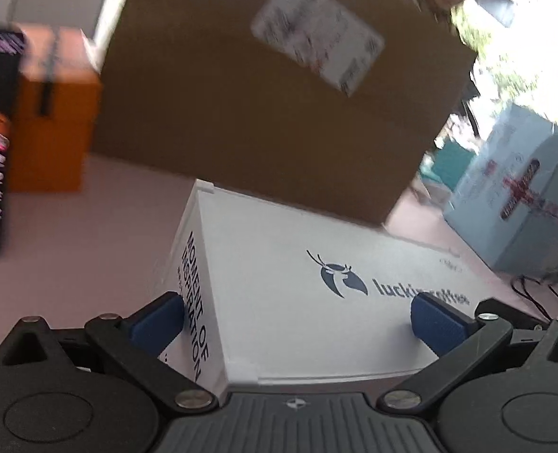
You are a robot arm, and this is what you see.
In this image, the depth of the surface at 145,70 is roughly 12.7 in.
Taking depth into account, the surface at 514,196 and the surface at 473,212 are 3.7 in apart.
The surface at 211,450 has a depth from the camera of 1.9 in.
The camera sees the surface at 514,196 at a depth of 19.9 in.
